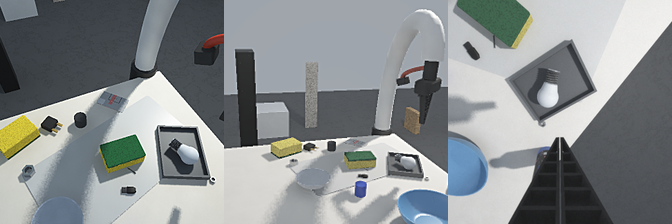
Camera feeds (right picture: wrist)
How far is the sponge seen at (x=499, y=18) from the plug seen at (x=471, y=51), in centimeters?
8.9 cm
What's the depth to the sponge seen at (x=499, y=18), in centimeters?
20.2 cm
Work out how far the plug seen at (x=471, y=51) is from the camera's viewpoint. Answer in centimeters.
24.1 cm
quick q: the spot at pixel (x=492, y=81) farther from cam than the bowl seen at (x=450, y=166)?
no
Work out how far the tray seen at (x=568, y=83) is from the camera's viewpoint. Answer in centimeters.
27.1 cm
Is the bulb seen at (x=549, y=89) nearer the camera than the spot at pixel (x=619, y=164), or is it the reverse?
the bulb seen at (x=549, y=89)
